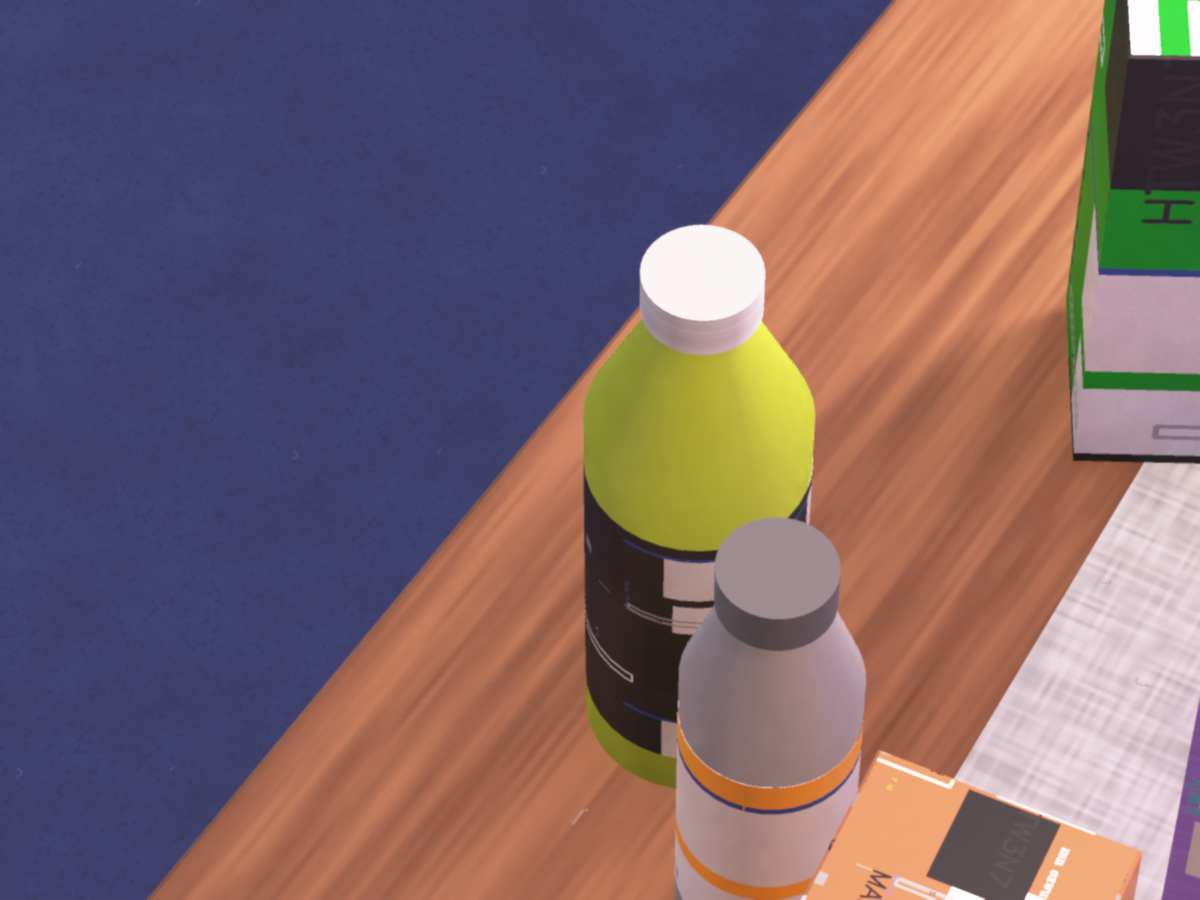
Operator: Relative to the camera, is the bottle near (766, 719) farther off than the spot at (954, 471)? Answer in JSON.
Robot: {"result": false}
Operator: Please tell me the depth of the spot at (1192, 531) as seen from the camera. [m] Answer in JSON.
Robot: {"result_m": 1.21}
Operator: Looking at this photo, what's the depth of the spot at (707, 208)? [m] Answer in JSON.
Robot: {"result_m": 2.18}
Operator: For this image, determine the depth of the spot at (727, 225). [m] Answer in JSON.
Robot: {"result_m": 1.28}
